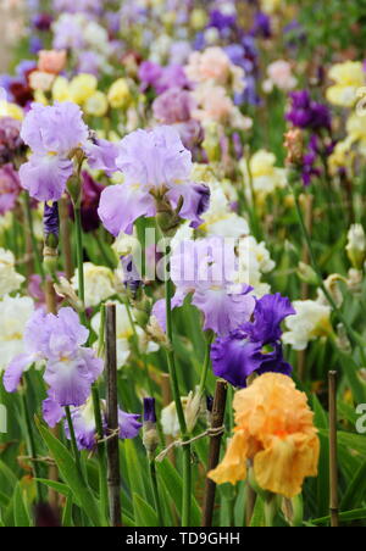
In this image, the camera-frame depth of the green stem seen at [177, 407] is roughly 4.8 ft.
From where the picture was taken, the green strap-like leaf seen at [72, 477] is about 5.1 ft away.
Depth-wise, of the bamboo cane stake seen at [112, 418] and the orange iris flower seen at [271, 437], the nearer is the orange iris flower.
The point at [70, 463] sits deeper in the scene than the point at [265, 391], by 0.9 ft.
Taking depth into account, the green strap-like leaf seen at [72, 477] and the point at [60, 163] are 1.3 ft apart.
